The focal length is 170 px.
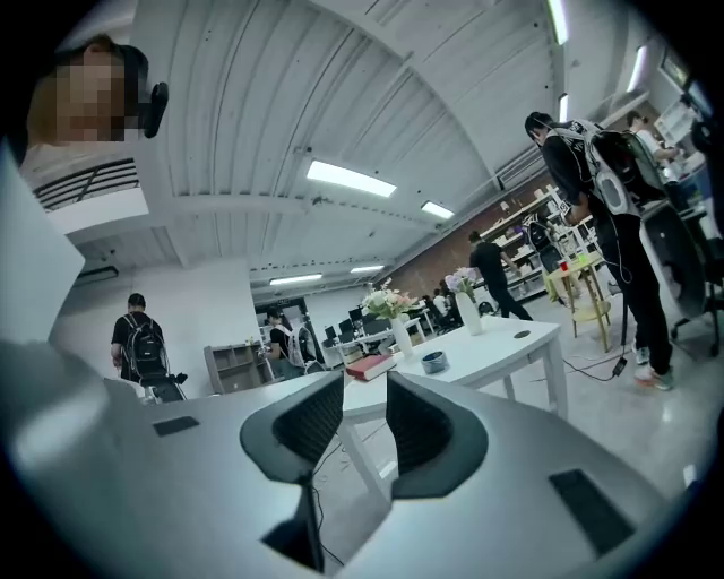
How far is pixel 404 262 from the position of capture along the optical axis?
16.440 ft

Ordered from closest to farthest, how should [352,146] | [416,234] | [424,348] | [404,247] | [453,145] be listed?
[424,348]
[352,146]
[453,145]
[416,234]
[404,247]

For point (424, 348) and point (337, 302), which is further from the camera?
point (337, 302)

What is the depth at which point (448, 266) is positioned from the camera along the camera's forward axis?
436.5cm

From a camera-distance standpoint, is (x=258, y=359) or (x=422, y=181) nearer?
(x=258, y=359)

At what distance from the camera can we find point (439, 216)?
4.12 m

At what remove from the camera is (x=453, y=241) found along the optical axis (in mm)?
4290

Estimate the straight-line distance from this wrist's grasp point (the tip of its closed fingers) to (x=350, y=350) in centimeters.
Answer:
439.4

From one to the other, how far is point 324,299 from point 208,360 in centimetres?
357.3

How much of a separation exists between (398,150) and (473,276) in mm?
2189

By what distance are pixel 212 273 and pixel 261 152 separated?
78.97 inches

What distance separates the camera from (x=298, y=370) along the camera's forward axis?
171.1cm

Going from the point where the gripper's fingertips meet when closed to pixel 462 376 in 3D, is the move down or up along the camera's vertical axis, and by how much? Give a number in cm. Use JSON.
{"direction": "down", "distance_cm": 18.3}

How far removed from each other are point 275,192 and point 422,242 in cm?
406.2

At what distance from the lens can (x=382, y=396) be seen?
0.49 metres

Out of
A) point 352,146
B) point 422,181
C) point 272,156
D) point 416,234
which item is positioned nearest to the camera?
point 272,156

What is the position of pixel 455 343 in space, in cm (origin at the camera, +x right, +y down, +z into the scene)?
(42.8, 25.0, 71.3)

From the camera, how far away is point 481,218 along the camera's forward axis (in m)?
3.75

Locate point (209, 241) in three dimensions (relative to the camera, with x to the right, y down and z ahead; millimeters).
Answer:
(-2291, -715, 2015)

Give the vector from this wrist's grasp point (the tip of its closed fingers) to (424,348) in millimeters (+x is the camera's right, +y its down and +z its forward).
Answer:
(342, 269, 755)

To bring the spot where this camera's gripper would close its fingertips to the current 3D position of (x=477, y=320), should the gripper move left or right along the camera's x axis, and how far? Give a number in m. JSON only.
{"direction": "right", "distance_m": 0.525}

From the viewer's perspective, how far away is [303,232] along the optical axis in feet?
9.38

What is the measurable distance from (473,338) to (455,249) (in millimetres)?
4331

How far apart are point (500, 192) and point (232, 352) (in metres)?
6.07

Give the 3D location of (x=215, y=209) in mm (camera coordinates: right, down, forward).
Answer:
(-1659, -896, 1475)

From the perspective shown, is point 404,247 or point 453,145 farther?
point 404,247

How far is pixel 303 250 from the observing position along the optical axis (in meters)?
3.40
